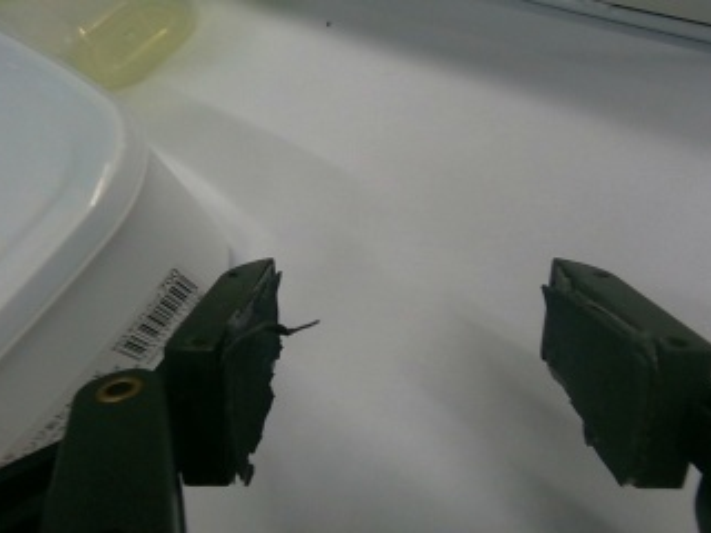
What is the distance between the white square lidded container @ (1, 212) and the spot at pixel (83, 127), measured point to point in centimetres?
2.8 centimeters
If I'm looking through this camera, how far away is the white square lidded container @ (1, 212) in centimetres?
11.6 centimeters
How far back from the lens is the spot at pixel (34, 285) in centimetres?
10.5 centimeters
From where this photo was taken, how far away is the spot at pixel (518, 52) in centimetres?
17.9 centimeters
